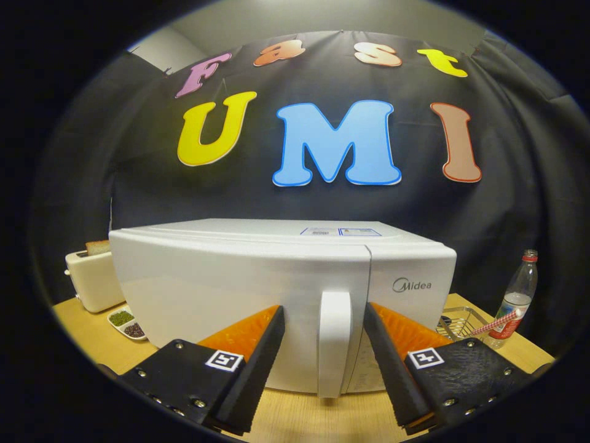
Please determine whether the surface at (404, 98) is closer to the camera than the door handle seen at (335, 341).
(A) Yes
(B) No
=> (B)
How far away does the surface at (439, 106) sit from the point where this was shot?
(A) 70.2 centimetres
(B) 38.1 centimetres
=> (B)
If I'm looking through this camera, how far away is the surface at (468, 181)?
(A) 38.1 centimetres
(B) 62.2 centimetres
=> (A)
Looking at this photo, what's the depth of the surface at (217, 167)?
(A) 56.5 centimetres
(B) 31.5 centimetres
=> (A)
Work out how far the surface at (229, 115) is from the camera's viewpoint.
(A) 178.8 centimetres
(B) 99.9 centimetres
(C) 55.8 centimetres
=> (C)
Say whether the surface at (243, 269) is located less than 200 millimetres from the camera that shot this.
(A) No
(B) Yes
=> (B)
